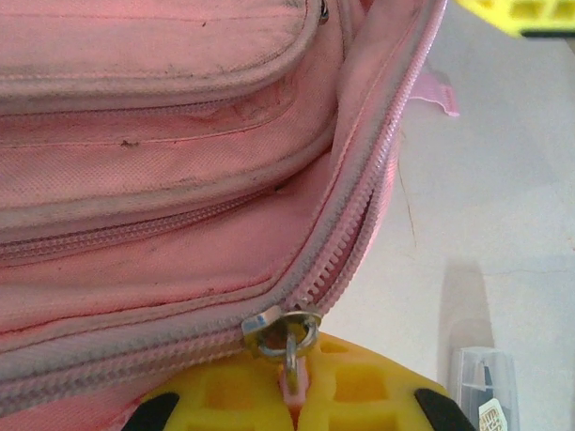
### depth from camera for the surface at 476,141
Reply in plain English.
Looking through the camera, the surface at 476,141 is about 29.5 cm away.

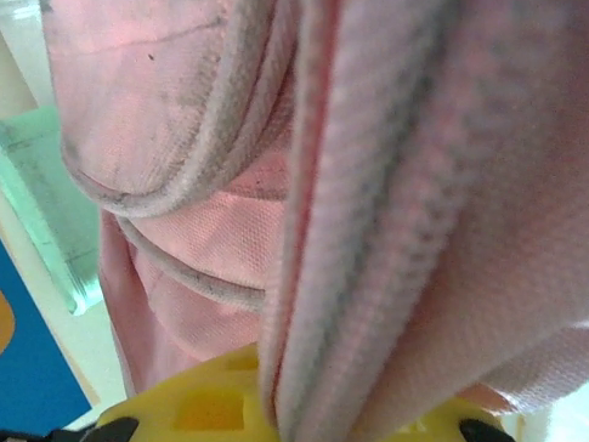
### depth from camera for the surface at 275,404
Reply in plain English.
Looking through the camera, the surface at 275,404 is about 6.7 cm away.

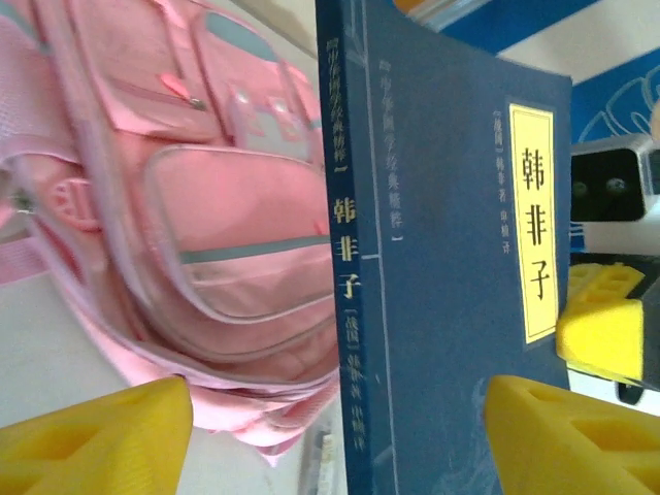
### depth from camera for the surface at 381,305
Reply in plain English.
Looking through the camera, the surface at 381,305 is about 10.5 cm away.

